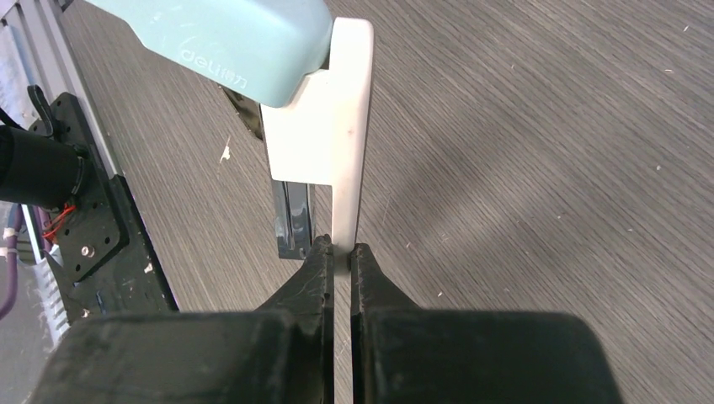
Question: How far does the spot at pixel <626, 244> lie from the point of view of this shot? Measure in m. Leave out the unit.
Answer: 0.185

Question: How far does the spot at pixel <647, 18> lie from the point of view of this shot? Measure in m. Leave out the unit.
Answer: 0.201

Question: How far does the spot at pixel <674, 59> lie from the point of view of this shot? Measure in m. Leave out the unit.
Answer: 0.192

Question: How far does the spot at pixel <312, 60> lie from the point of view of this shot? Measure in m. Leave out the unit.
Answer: 0.082

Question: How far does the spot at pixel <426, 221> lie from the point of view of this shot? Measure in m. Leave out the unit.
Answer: 0.225

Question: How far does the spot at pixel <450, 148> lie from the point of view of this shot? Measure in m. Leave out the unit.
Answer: 0.228

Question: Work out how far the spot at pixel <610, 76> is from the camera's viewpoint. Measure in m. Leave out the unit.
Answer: 0.202

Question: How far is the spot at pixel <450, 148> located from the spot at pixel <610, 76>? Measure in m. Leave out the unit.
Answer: 0.095

